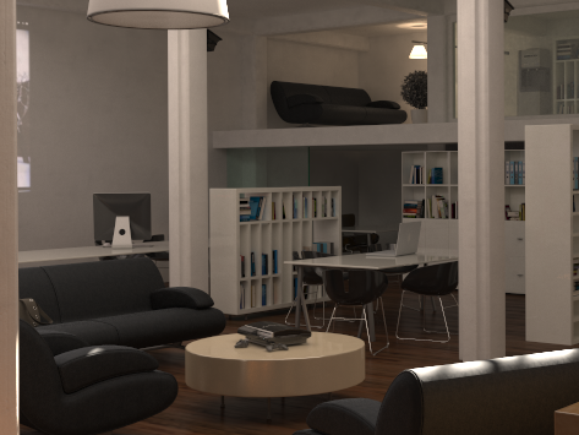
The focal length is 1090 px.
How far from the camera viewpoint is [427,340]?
1360 centimetres

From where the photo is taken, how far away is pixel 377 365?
12.0m

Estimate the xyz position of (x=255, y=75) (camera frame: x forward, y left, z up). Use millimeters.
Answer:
(22858, 709, 2979)

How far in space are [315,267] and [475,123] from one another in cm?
455

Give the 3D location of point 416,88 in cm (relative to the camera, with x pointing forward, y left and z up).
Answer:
(2091, -247, 250)

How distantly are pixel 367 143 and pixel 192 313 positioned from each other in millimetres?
8236

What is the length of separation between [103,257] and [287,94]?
6.42 m

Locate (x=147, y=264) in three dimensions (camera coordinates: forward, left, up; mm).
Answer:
(13235, 1679, -550)

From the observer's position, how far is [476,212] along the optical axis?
1189 cm

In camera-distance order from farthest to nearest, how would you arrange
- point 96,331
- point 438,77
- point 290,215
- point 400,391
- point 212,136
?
point 212,136
point 438,77
point 290,215
point 96,331
point 400,391

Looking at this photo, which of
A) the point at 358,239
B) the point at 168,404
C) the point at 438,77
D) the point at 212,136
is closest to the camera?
the point at 168,404

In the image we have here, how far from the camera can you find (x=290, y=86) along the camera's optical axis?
76.9 ft

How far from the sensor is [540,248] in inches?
523

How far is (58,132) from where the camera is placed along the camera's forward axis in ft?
64.5

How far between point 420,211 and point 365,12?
4.13 metres

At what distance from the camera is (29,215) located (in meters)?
19.3

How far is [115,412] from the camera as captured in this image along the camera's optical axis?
8402 mm

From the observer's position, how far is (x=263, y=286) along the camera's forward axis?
16.2 meters

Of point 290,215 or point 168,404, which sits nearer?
point 168,404

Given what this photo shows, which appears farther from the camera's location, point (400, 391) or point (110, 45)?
point (110, 45)

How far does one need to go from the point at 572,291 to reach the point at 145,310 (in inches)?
202

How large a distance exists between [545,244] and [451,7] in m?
7.55

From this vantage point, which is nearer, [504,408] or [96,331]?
[504,408]
